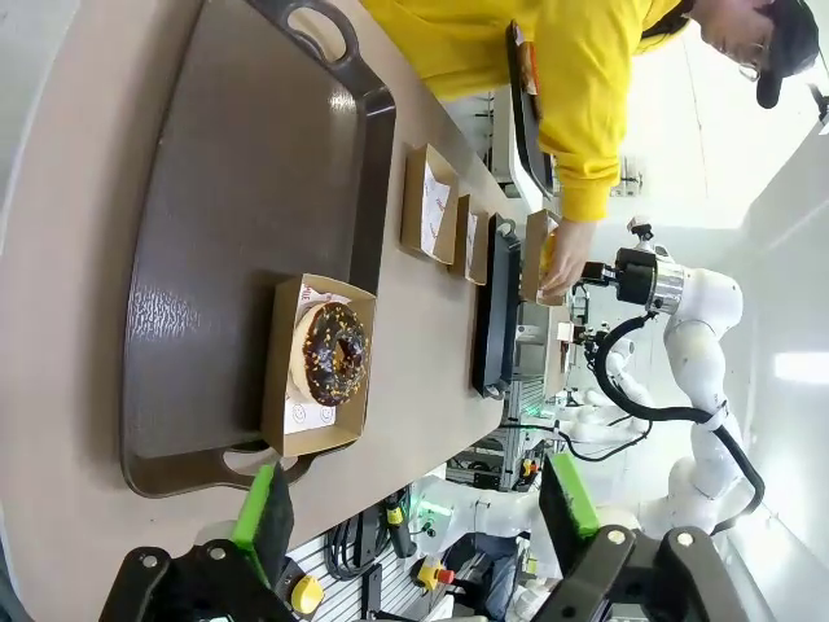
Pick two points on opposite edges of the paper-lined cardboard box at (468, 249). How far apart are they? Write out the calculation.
Real size ≈ 15.4 cm
Edges: (468, 279), (470, 197)
Apparent size = sqrt((470 - 468)^2 + (279 - 197)^2) = 82 px
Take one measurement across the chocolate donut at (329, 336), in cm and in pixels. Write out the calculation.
Real size ≈ 8.9 cm
Edges: (324, 404), (333, 302)
Apparent size = sqrt((333 - 324)^2 + (404 - 302)^2) = 102 px
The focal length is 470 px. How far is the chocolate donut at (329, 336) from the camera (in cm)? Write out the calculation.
Depth = focal length * real size / apparent size = 470 * 8.9 / 102 = 41.0 cm
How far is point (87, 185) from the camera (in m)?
0.21
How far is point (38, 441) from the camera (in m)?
0.19
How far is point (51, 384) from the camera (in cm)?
20.1
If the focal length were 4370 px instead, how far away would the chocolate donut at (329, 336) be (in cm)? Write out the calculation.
Depth = focal length * real size / apparent size = 4370 * 8.9 / 102 = 381.3 cm
